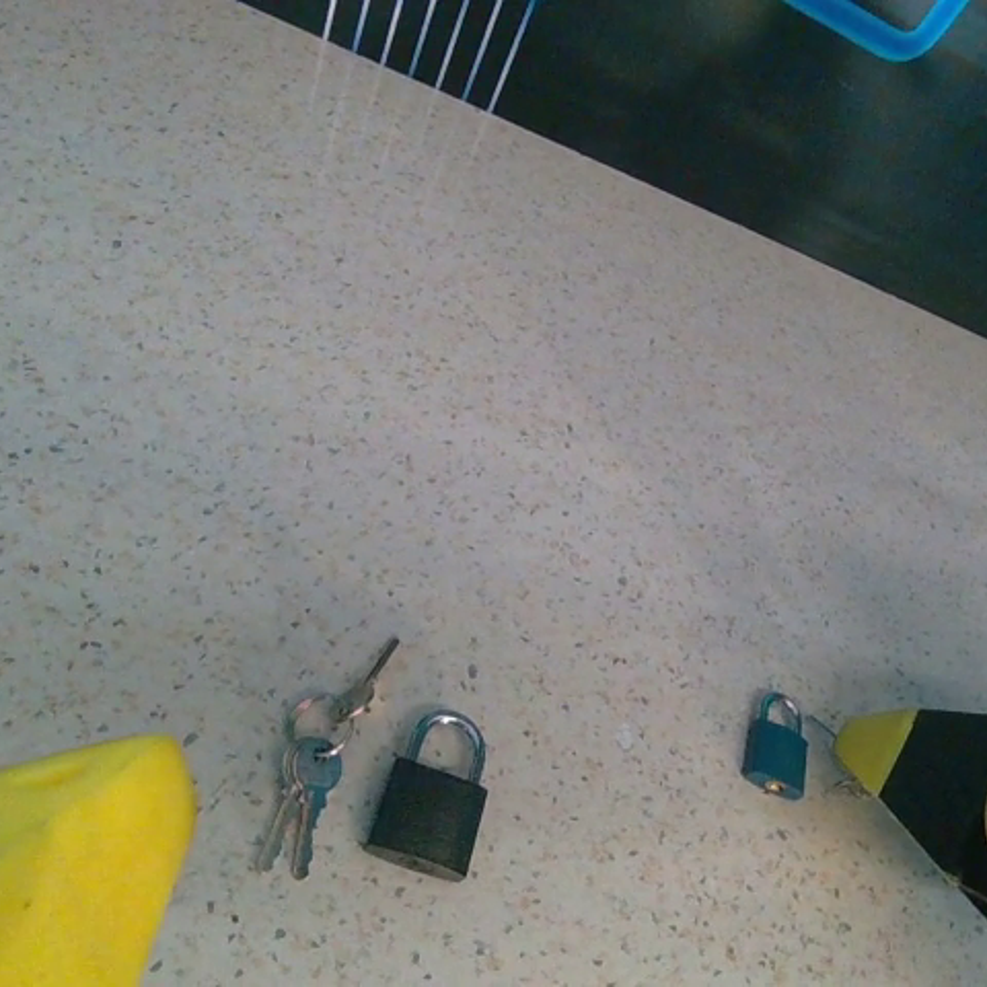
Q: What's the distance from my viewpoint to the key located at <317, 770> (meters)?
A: I'd estimate 0.245 meters.
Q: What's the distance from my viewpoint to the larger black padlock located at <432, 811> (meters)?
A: I'd estimate 0.246 meters.
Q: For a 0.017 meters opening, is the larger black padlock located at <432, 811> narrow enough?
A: no
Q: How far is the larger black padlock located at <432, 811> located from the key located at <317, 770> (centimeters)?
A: ~3.8 centimeters
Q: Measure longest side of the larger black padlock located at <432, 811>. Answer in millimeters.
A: I make the larger black padlock located at <432, 811> about 53 millimeters.
